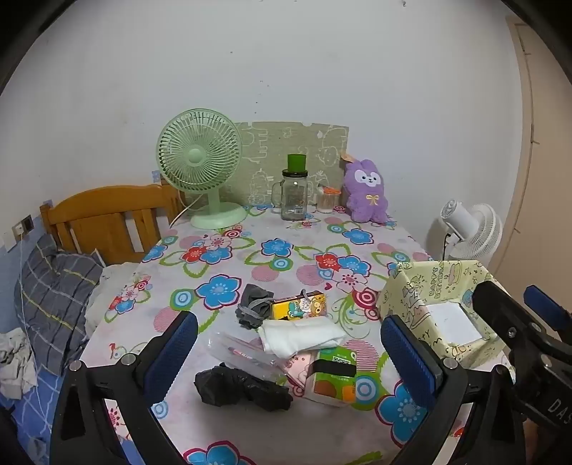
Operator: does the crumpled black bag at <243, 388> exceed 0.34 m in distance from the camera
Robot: no
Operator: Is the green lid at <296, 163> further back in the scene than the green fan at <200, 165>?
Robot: yes
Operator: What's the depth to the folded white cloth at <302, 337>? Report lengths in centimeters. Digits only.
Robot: 21.4
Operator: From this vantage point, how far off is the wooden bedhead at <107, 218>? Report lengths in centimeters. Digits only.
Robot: 67.4
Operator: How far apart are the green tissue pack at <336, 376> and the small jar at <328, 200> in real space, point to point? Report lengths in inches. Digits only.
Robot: 21.7
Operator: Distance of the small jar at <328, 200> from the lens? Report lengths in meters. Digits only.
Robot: 0.670
